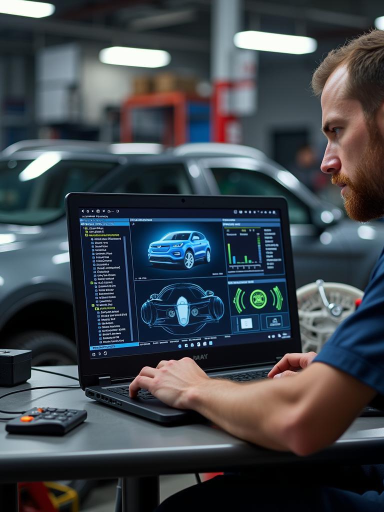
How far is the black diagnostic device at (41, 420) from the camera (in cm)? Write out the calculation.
Opposite edges: (9, 420), (83, 423)
True span ≈ 13.8 cm
Span in the image = √((83 − 9)² + (423 − 420)²) = 74 px
Focal length ≈ 710 px
Distance from the camera = focal length × true span ÷ span in the image = 710 × 13.8 ÷ 74 = 132.4 cm
